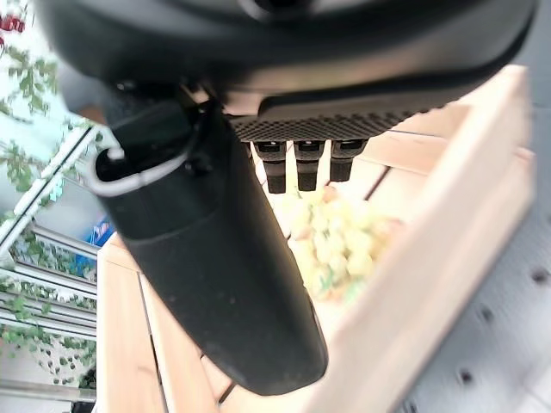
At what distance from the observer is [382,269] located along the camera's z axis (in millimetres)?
161

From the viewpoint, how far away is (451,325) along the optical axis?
232 millimetres

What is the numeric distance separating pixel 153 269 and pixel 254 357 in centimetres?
4.7

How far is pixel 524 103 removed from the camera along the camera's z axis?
0.179 metres

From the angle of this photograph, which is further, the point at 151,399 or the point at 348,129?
the point at 151,399

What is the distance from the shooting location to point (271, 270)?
0.240ft

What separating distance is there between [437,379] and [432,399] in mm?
16

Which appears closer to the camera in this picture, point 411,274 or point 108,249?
point 411,274

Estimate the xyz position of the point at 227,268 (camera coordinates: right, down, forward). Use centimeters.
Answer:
(-1.2, 1.4, 6.5)

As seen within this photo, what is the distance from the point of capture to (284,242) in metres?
0.081

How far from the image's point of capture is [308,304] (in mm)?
94

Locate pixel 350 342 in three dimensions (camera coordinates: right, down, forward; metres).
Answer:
(0.049, 0.083, 0.166)

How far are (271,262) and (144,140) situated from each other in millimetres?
43

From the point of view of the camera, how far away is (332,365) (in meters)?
0.165

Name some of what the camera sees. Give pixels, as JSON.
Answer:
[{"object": "grapes", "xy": [343, 240]}]

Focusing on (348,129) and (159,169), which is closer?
(159,169)

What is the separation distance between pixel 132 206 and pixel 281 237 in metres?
0.042

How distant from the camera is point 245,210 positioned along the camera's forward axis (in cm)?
6.4
